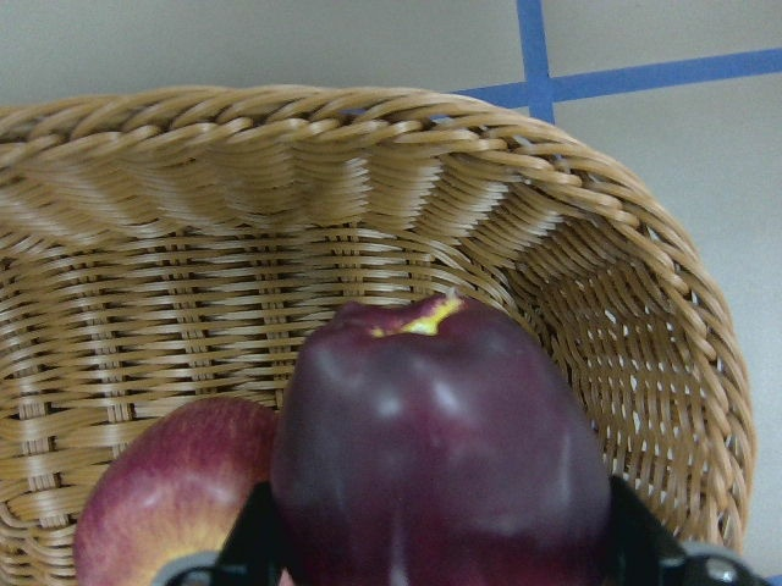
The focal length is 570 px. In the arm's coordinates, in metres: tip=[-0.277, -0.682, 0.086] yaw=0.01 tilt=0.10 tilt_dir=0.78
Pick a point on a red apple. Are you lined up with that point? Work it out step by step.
Red apple: pixel (164, 506)
Spot straight below the gripper: (435, 497)
Error right in the picture ~ -0.076 m
Error up in the picture ~ -0.001 m
Picture right, in the arm's axes = (cos(yaw), sin(yaw)) = (cos(0.01), sin(0.01)) = (1.000, 0.010)
Picture up, in the arm's axes = (-sin(yaw), cos(yaw)) = (-0.010, 1.000)
Move = error right * picture right + error up * picture up = -0.076 * (1.000, 0.010) + (-0.001) * (-0.010, 1.000) = (-0.076, -0.002) m
New position = tip + move = (-0.277, -0.682) + (-0.076, -0.002) = (-0.353, -0.684) m
Length of the move = sqrt((-0.076)**2 + (-0.002)**2) = 0.076 m
Lined up (within 0.02 m)? 0.076 >= 0.02, so no
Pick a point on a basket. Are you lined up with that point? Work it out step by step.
Basket: pixel (188, 226)
Spot straight below the gripper: (435, 497)
Error right in the picture ~ -0.082 m
Error up in the picture ~ 0.082 m
Picture right, in the arm's axes = (cos(yaw), sin(yaw)) = (cos(0.01), sin(0.01)) = (1.000, 0.010)
Picture up, in the arm's axes = (-sin(yaw), cos(yaw)) = (-0.010, 1.000)
Move = error right * picture right + error up * picture up = -0.082 * (1.000, 0.010) + 0.082 * (-0.010, 1.000) = (-0.083, 0.081) m
New position = tip + move = (-0.277, -0.682) + (-0.083, 0.081) = (-0.360, -0.601) m
Length of the move = sqrt((-0.083)**2 + 0.081**2) = 0.116 m
Lined up (within 0.02 m)? 0.116 >= 0.02, so no
